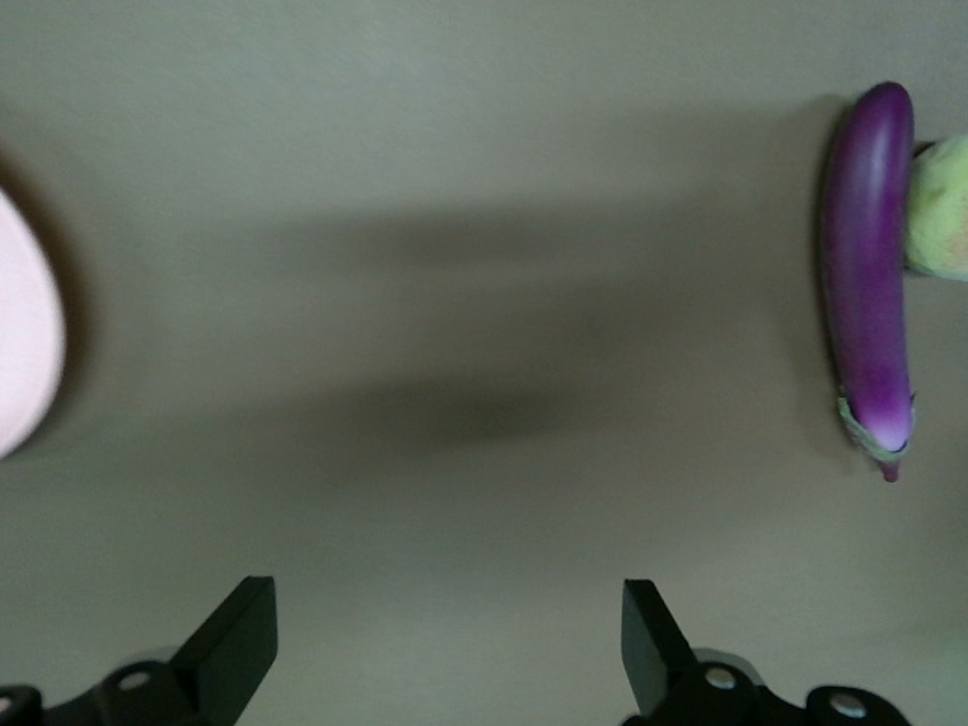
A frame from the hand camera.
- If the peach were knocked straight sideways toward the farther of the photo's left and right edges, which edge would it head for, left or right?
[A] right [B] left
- B
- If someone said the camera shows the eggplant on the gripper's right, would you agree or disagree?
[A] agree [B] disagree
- A
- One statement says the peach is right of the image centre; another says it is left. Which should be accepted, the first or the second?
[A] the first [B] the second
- A
